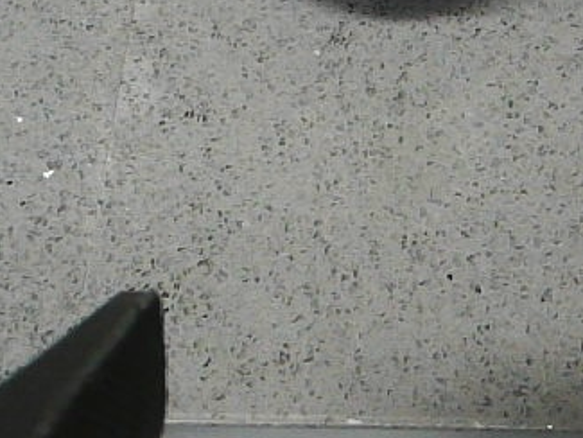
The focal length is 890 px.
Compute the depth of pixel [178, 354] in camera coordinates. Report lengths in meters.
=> Approximately 0.305m.
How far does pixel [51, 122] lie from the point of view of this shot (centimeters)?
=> Depth: 34.5cm.
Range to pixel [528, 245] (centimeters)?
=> Close to 29.7cm.
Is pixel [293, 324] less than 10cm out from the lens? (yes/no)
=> No.
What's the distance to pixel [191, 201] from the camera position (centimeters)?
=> Approximately 32.4cm.
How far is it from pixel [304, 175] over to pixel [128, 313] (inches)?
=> approx 8.3in
